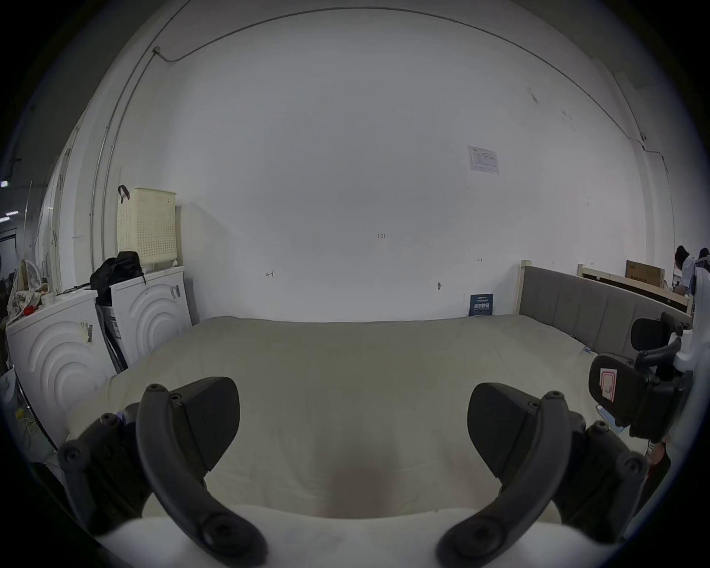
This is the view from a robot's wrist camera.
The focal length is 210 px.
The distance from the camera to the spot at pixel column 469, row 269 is 1130 millimeters.
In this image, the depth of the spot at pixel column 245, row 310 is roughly 1189 millimeters.
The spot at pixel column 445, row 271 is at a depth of 1135 millimeters.
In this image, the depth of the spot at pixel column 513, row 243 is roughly 1090 millimeters.
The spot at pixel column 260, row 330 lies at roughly 1002 millimeters from the camera.
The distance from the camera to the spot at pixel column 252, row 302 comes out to 1179 millimeters.
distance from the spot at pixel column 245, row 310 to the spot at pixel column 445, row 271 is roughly 1224 millimeters
